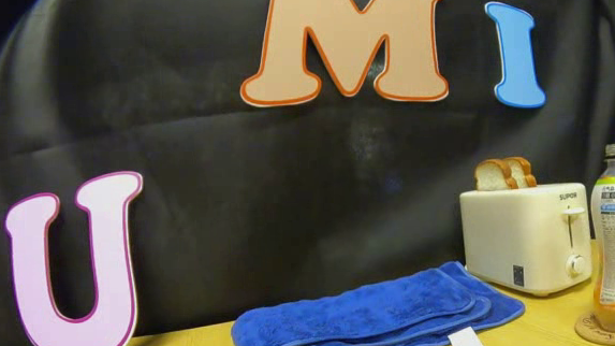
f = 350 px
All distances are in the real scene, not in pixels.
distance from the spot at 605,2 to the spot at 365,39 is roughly 1.121 meters
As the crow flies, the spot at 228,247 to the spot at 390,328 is 0.324 meters.
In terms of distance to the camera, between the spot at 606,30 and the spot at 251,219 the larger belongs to the spot at 606,30.
